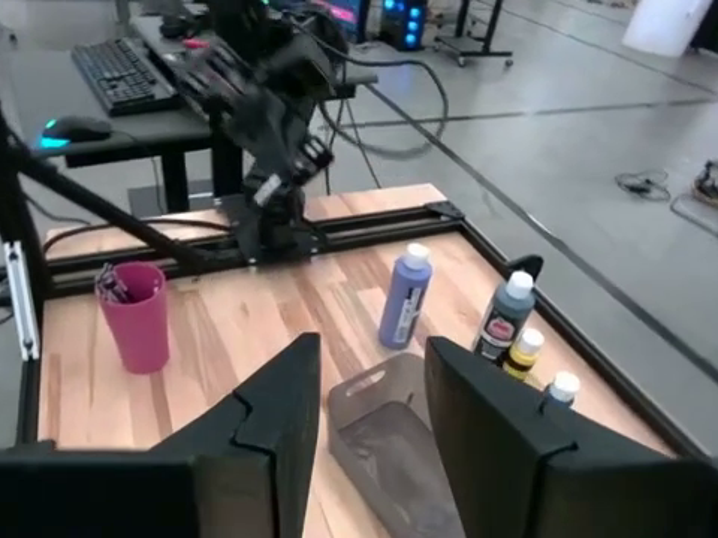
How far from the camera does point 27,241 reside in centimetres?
62.0

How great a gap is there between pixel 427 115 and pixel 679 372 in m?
2.722

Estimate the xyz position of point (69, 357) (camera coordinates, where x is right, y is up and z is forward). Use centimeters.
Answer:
(-38.3, -11.8, 61.6)

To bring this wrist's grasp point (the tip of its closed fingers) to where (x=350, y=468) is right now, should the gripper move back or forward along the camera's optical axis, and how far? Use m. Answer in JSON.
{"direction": "forward", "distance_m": 0.422}

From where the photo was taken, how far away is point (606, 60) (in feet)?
19.940

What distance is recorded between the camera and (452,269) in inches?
34.67

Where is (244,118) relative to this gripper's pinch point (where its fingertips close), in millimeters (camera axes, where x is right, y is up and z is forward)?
(-115, 163, 351)

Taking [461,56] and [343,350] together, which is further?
[461,56]

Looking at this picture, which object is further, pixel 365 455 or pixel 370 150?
pixel 370 150

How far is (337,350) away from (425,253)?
0.616ft

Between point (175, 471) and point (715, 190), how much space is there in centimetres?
435.8

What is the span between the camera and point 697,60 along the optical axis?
639.8 cm

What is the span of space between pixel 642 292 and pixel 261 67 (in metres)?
2.602

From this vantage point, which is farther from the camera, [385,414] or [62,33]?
[62,33]

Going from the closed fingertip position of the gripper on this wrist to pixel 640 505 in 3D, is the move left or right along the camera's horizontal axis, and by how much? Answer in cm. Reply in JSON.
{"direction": "right", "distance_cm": 2.1}

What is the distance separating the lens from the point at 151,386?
23.65 inches

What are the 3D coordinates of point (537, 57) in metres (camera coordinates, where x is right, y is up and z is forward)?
(2.126, 2.530, 5.907)

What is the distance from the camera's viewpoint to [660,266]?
2.743 metres

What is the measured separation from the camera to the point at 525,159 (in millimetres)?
3655

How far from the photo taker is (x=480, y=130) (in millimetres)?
3951

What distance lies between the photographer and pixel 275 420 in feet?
0.214

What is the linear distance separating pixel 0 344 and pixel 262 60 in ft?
6.122

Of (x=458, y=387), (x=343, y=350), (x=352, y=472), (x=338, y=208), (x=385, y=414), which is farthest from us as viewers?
(x=338, y=208)

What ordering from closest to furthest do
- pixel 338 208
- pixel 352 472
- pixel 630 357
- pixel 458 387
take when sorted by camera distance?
pixel 458 387 < pixel 352 472 < pixel 338 208 < pixel 630 357

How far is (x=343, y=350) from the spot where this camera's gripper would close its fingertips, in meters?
0.589

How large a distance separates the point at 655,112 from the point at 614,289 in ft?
10.992

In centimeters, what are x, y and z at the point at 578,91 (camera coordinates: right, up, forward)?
(224.4, 182.3, 510.2)
